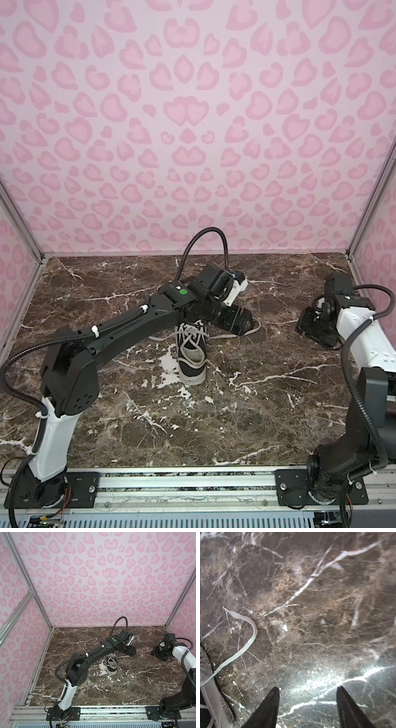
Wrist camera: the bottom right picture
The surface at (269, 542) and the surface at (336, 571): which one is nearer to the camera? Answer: The surface at (336, 571)
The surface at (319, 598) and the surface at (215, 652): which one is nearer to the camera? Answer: The surface at (319, 598)
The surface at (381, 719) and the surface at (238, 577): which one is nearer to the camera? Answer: The surface at (381, 719)
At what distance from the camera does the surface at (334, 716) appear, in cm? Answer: About 19.3 centimeters
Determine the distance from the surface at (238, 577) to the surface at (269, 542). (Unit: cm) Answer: About 8.6 centimeters
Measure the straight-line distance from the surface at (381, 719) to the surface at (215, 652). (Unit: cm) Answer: About 35.9 centimeters
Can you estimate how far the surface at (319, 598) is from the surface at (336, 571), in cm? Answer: About 4.2 centimeters
